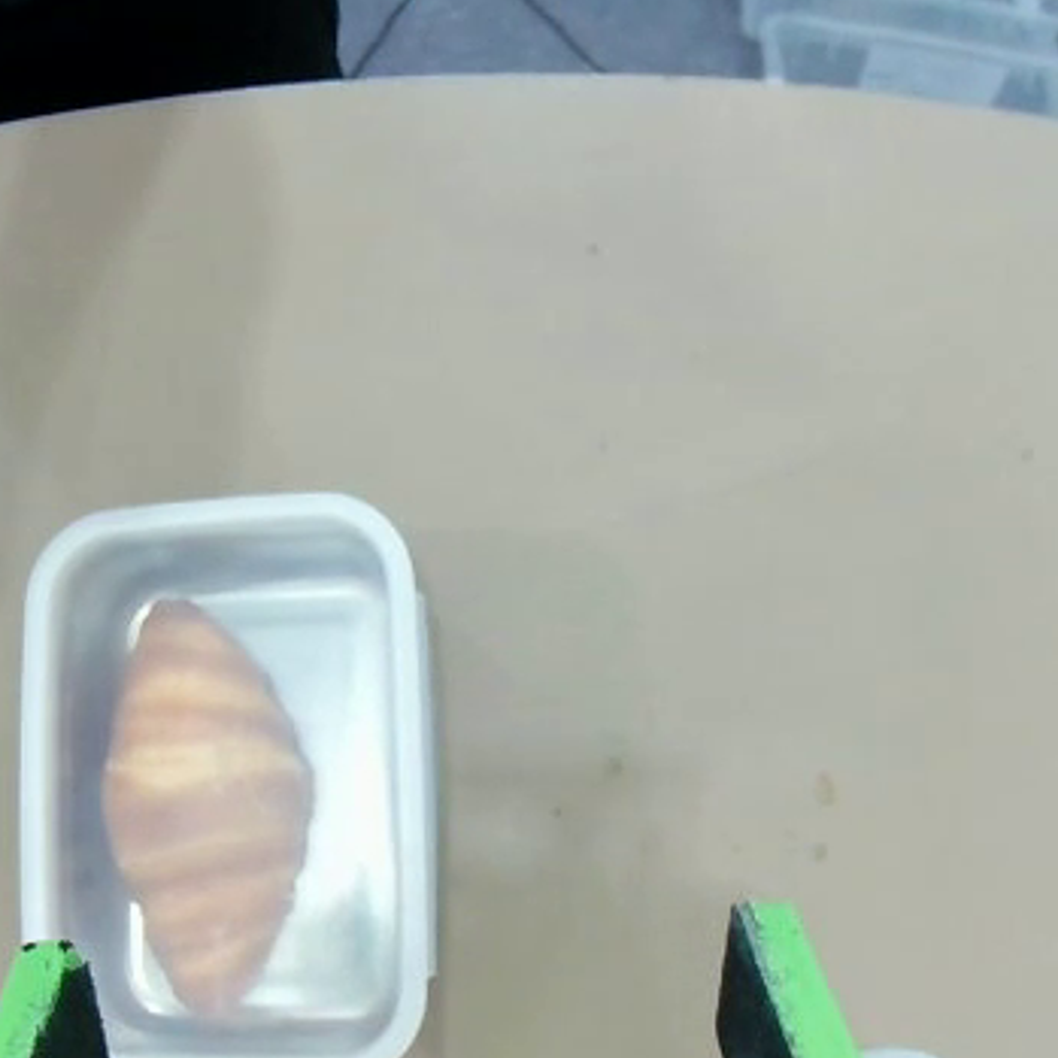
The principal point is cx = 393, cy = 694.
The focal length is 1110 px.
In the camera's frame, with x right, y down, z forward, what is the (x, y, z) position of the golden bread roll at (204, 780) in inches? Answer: (-2.4, 1.1, 14.1)
